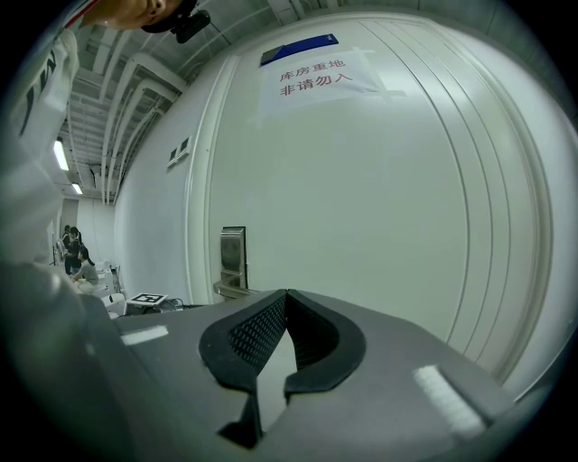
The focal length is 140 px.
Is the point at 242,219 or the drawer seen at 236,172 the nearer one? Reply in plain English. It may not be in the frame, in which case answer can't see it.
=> can't see it
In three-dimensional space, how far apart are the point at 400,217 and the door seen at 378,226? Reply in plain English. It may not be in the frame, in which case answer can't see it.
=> About 3.7 centimeters.
